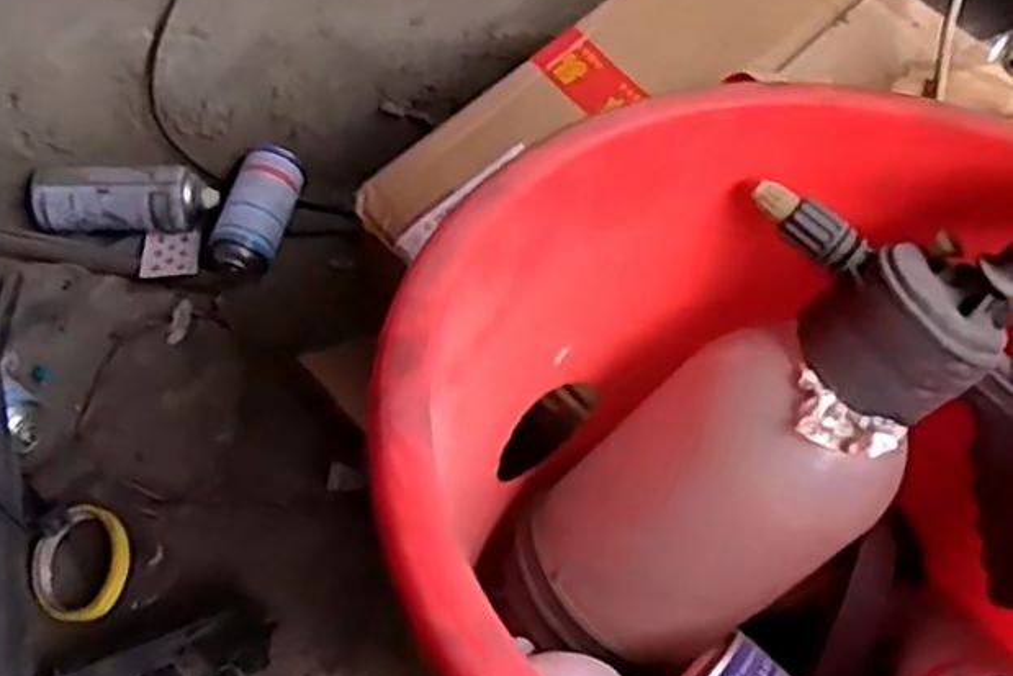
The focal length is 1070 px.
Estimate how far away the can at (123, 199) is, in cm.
114.9
